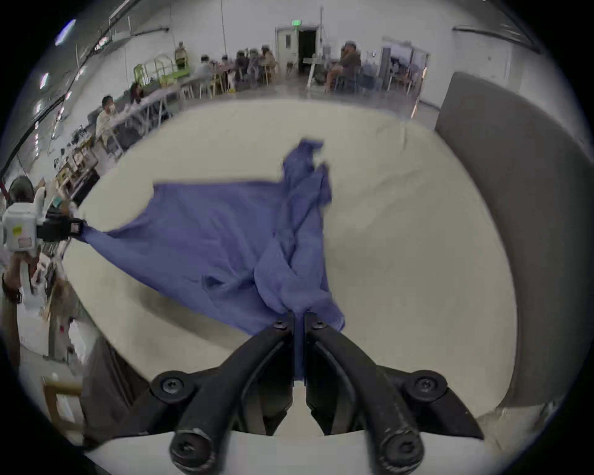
[INFO] the spot at (381, 248) depth value: 0.329 meters.
[INFO] camera-to-spot at (377, 327) distance: 0.248 meters.
[INFO] nearer item, the spot at (395, 341) vs the spot at (273, 293): The spot at (273, 293).
